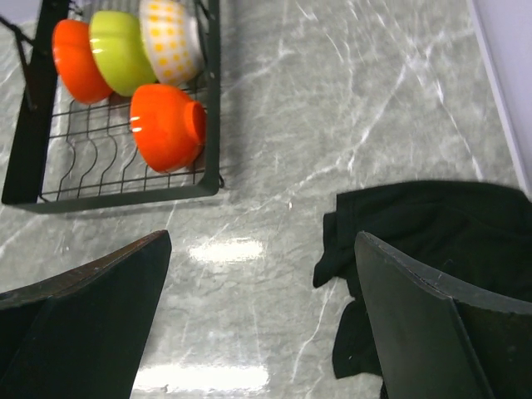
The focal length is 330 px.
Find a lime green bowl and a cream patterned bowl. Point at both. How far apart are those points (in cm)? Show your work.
Lime green bowl: at (125, 66), depth ≈ 42.0 cm
Cream patterned bowl: at (170, 36), depth ≈ 39.0 cm
Difference in the image plane ≈ 7.3 cm
Depth difference = 42.0 - 39.0 = 3.0 cm
Straight-line distance = √(difference in the image plane² + depth difference²) = √(7.3² + 3.0²) = 7.9 cm
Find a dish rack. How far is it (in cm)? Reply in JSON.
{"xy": [76, 160], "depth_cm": 50.1}
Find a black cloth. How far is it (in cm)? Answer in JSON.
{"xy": [466, 229], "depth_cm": 33.7}
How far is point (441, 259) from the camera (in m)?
0.341
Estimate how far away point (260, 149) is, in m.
0.443
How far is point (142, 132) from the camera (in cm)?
36.1
